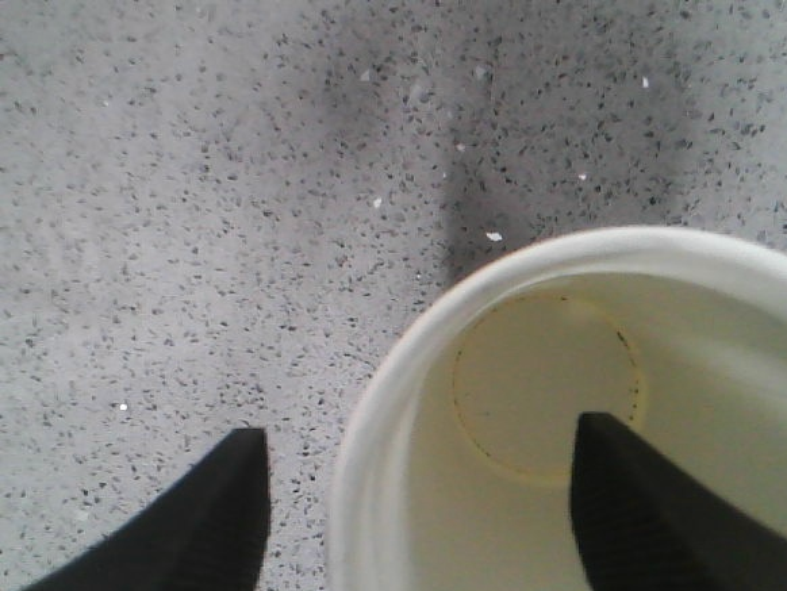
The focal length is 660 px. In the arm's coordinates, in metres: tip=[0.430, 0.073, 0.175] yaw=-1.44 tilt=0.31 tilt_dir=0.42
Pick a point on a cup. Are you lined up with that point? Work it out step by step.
Cup: at (713, 341)
Where the gripper would land: (425, 437)
Gap right in the picture ≈ 0.062 m
Gap up in the picture ≈ 0.018 m
Picture right, in the arm's axes = (cos(yaw), sin(yaw)) = (cos(-1.44), sin(-1.44)) = (0.130, -0.991)
Picture up, in the arm's axes = (-sin(yaw), cos(yaw)) = (0.991, 0.130)
Move = gap right × picture right + gap up × picture up = 0.062 × (0.130, -0.991) + 0.018 × (0.991, 0.130) = (0.026, -0.059) m
Goal = tip + move = (0.430, 0.073) + (0.026, -0.059) = (0.456, 0.014) m
Distance to move = √(0.026² + (-0.059)²) = 0.064 m
Lined up (within 0.02 m)? 0.064 ≥ 0.02, so no
